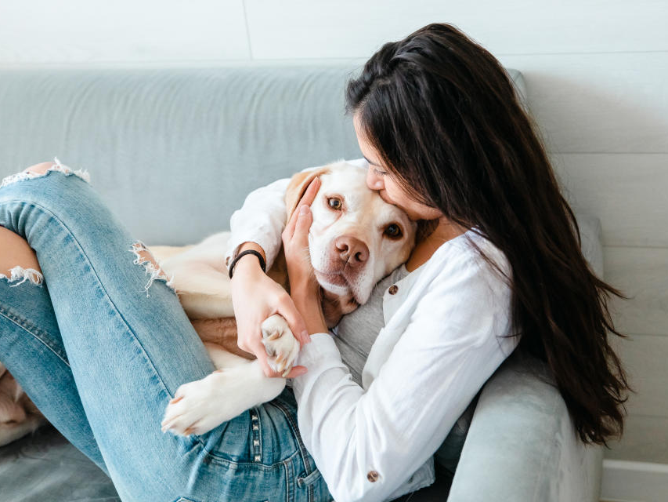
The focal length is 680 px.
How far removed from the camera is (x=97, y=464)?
1306 millimetres

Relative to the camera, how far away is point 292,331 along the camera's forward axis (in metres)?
1.11

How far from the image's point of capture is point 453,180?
1008 mm

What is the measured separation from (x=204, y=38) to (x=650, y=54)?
1.15 metres

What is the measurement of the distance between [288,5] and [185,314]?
0.94 meters

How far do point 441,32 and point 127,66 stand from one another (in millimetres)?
1281

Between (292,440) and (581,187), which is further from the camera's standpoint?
(581,187)

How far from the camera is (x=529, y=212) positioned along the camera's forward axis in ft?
3.32

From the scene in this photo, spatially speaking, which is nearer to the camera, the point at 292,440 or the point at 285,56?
the point at 292,440

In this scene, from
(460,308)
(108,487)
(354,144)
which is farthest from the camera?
(354,144)

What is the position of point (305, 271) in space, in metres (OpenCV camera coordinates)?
(-0.05, 0.04, 1.23)

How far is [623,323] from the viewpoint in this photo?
1768 mm

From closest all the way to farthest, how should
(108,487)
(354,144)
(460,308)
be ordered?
(460,308)
(108,487)
(354,144)

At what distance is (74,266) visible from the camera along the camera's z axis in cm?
118

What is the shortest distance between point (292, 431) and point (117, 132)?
1029 millimetres

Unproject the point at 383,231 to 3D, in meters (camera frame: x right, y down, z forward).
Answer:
(0.09, -0.04, 1.25)

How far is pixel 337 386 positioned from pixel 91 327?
0.42 m

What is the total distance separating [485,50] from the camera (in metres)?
1.06

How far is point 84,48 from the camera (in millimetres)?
2045

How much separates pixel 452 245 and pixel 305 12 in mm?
996

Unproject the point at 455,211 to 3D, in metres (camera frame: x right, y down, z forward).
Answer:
(0.18, -0.06, 1.02)

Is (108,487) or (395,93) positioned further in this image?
(108,487)

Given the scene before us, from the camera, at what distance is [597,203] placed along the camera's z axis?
1.69 metres
